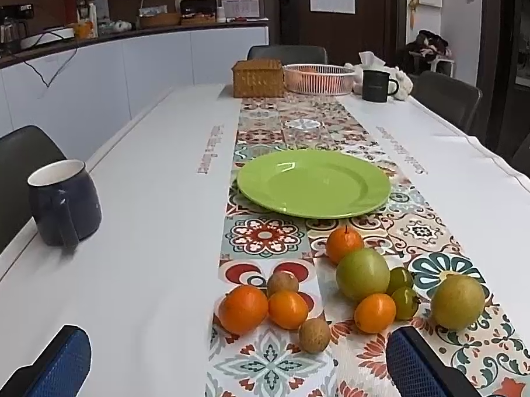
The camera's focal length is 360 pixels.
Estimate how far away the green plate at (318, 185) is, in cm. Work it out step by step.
True size ≈ 21.7 cm
Opposite edges: (237, 184), (389, 184)
Size in pixels = 389 - 237 = 152 px
Depth = focal length × true size / size in pixels = 360 × 21.7 / 152 = 51.4 cm
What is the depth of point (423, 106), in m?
1.001
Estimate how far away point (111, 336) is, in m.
0.295
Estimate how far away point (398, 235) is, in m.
0.406
